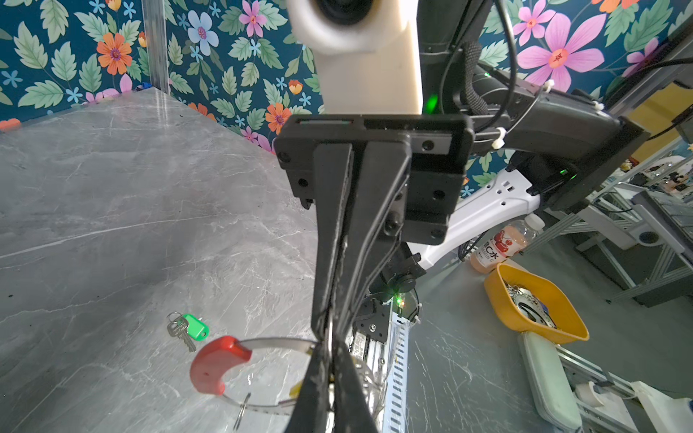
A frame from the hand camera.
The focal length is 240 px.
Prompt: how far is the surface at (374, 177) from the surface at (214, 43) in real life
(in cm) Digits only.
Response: 73.7

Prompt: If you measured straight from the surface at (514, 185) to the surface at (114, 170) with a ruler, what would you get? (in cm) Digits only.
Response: 70.7

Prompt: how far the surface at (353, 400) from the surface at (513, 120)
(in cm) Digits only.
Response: 24.2

